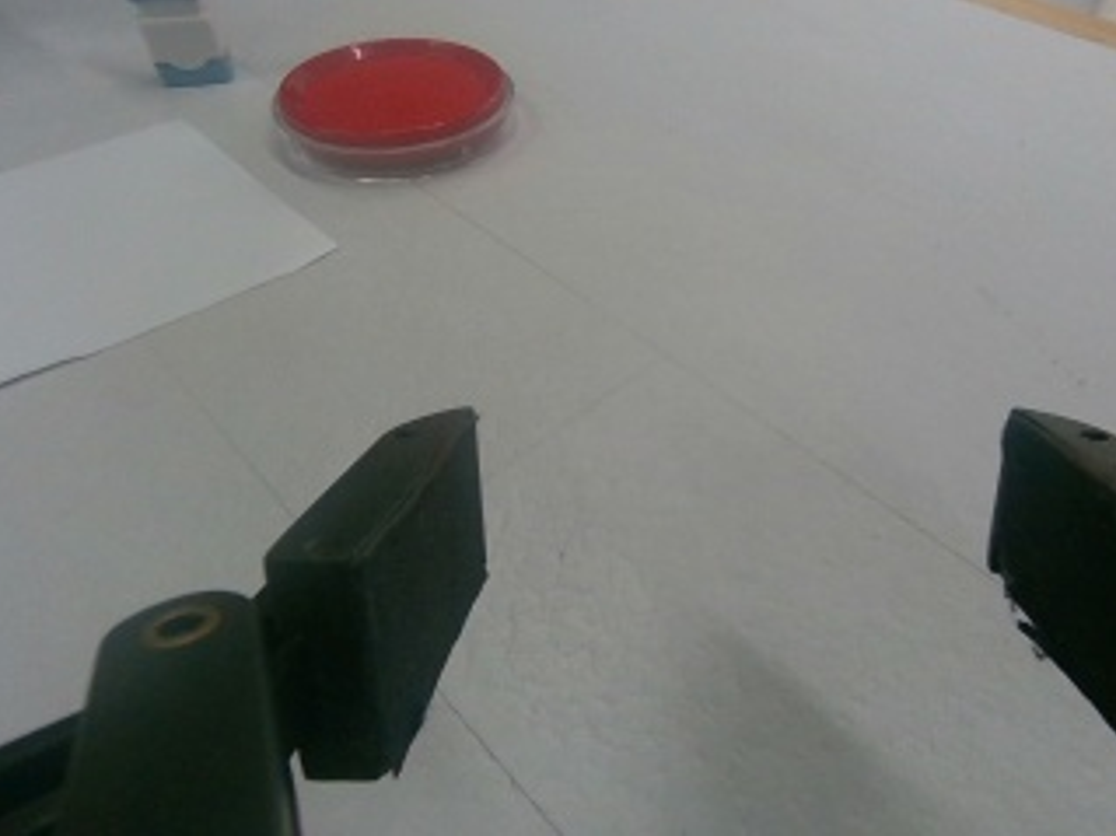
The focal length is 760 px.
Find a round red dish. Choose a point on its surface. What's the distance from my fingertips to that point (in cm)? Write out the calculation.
Where the fingertips would meet: pixel (730, 459), depth ≈ 11.2 cm
Round red dish: pixel (390, 106), depth ≈ 25.2 cm
Forward = object depth − fingertip depth = 25.2 − 11.2 = 14.0 cm
Right of the fingertips ≈ -10.2 cm
Down from the fingertips ≈ -10.9 cm
Total distance = √(forward² + right² + down²) = √(14.0² + (-10.2)² + (-10.9)²) = 20.5 cm
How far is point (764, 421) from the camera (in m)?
0.181
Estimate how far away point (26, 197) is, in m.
0.231
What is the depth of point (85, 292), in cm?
20.2
